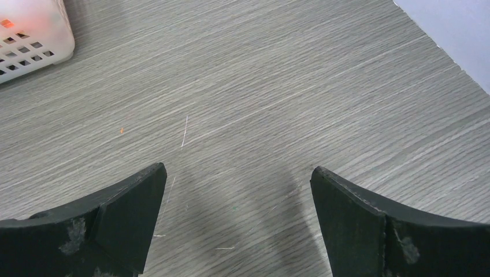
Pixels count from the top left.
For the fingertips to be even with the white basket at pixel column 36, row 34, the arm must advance 4.2 in.
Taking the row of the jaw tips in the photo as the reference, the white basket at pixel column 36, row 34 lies above it.
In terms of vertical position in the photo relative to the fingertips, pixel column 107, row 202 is further down.
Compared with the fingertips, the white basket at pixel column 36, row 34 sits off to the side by 6.2 in to the left.
